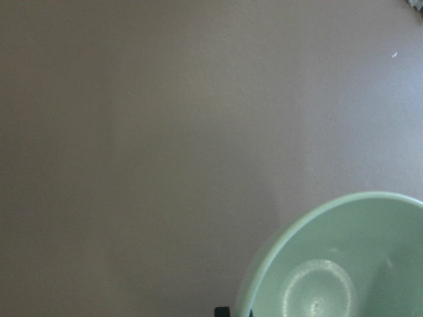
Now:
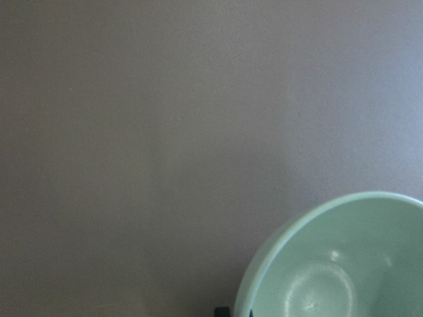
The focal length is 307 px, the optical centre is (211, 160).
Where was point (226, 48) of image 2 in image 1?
[254, 123]
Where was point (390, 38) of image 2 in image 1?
[387, 108]
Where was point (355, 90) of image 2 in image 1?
[357, 155]
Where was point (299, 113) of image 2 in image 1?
[312, 177]
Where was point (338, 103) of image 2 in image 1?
[344, 167]
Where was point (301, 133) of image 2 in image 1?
[314, 194]
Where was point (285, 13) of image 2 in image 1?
[302, 91]
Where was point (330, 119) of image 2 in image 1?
[337, 181]
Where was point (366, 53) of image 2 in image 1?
[367, 122]
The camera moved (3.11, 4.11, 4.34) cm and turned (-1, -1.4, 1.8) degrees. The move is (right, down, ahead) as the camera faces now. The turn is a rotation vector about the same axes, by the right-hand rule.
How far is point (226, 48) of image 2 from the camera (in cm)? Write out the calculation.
In image 1: (254, 123)
Lens distortion: small
With the camera's turn undone = (254, 123) rotated by (1, 1.4, -1.8) degrees = (261, 116)
Disparity in y = 116 - 48 = 68 px
Pixels from centre = 116 - 160 = -44 px
Depth = (focal length * move down - pixels from centre * move ahead) / disparity = (307 * 4.11 - (-44) * 4.34) / 68 = (1261.77 - (-190.96)) / 68 = 1452.73 / 68 = 21.4 cm
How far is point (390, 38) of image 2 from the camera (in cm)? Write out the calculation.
In image 1: (387, 108)
Lens distortion: small
With the camera's turn undone = (387, 108) rotated by (1, 1.4, -1.8) degrees = (396, 96)
Disparity in y = 96 - 38 = 58 px
Pixels from centre = 96 - 160 = -64 px
Depth = (focal length * move down - pixels from centre * move ahead) / disparity = (307 * 4.11 - (-64) * 4.34) / 58 = (1261.77 - (-277.76)) / 58 = 1539.53 / 58 = 26.5 cm
